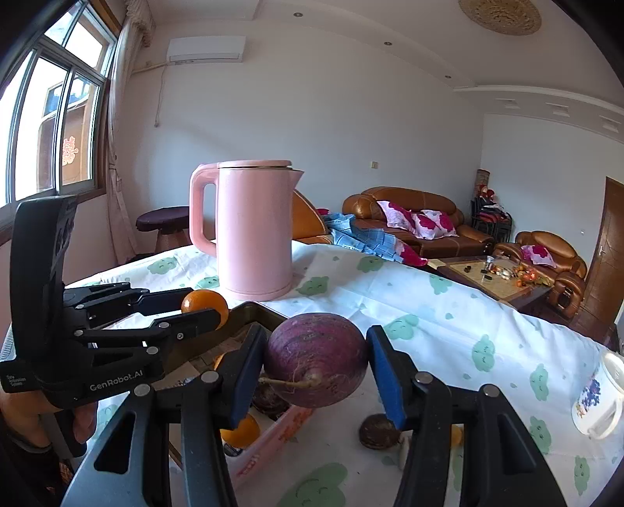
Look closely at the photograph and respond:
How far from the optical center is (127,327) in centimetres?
27.8

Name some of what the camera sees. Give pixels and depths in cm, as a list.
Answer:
- worktop (448, 323): 33.4 cm
- pink tray (269, 433): 14.5 cm
- purple round root (317, 358): 9.3 cm
- pink kettle (254, 230): 35.6 cm

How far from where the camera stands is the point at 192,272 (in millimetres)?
451

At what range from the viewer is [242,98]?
1904 mm

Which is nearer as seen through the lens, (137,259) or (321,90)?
(137,259)

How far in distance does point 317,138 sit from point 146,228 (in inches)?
76.68

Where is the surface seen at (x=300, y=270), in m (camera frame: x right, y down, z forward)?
(-0.029, 0.003, 0.480)

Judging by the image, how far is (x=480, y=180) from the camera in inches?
135.95

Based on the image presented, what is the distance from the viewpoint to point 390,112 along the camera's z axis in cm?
252.1

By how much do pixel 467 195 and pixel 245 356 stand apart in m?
4.663

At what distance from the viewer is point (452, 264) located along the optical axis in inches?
62.92

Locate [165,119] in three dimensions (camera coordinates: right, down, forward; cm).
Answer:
(-147.3, -147.0, 167.6)

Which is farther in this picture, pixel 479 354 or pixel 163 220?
pixel 163 220

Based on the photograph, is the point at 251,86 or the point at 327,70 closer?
the point at 251,86

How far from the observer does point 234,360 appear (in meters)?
0.087

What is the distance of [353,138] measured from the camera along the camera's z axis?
2.504m

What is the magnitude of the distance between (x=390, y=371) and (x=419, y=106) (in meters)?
3.755

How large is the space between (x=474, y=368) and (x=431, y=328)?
99mm
